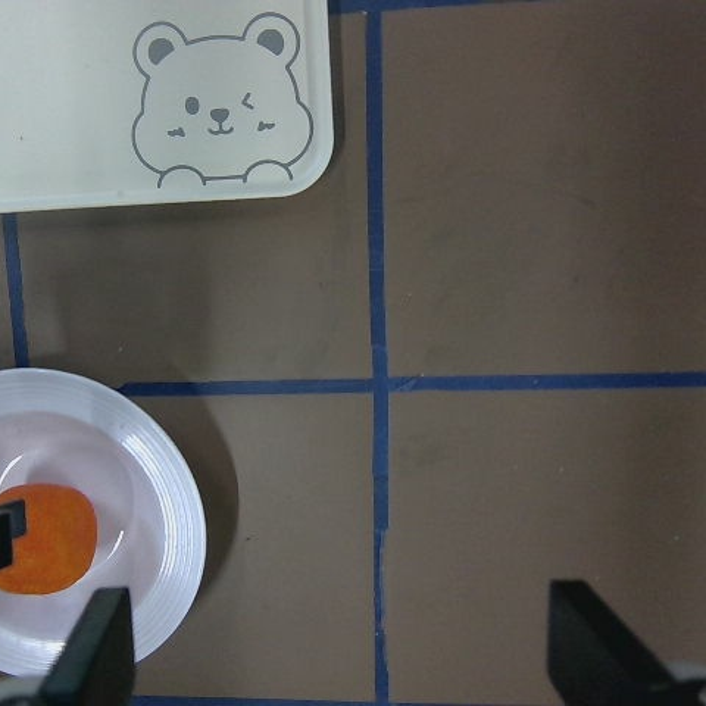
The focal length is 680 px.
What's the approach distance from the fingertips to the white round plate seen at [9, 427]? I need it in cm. 29.9 cm
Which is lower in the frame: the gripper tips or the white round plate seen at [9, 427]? the gripper tips
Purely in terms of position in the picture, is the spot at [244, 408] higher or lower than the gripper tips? higher
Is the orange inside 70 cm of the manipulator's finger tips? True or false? true
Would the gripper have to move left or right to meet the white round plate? left
